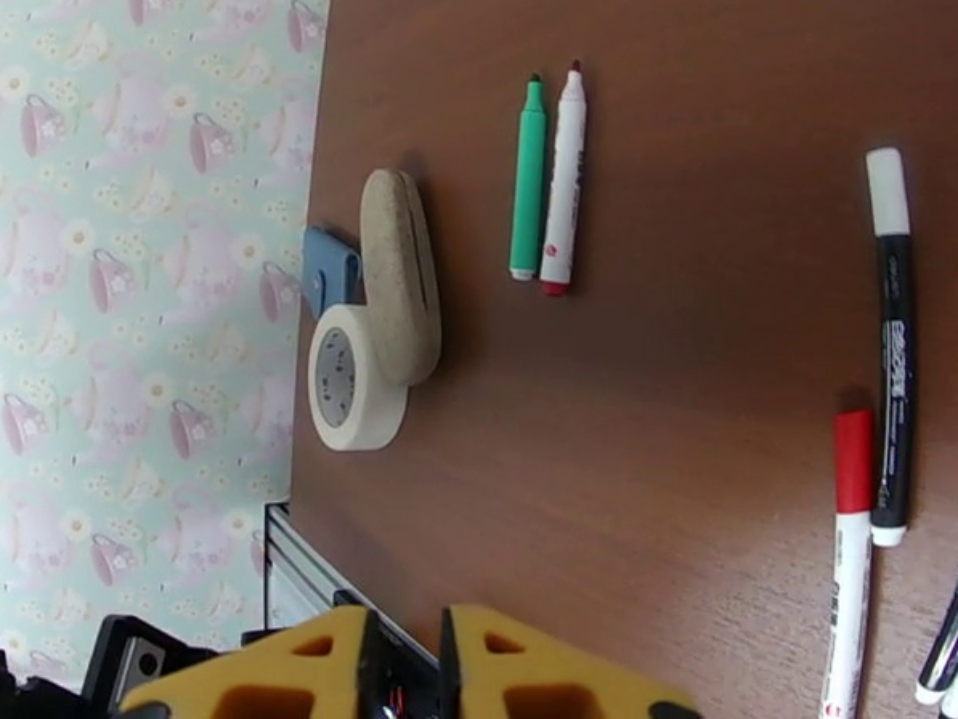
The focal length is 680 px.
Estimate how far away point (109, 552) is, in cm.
67.0
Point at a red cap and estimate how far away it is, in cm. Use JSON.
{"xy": [852, 429], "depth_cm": 20.6}
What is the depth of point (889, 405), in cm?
19.3
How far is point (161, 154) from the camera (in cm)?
69.2
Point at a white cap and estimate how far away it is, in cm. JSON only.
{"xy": [889, 203], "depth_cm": 19.9}
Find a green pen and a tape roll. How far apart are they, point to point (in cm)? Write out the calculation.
Green pen: at (528, 194), depth ≈ 38.5 cm
Tape roll: at (358, 408), depth ≈ 50.0 cm
Offset in the image plane ≈ 18.0 cm
Depth offset = 50.0 - 38.5 = 11.5 cm
Distance = √(offset in the image plane² + depth offset²) = √(18.0² + 11.5²) = 21.4 cm
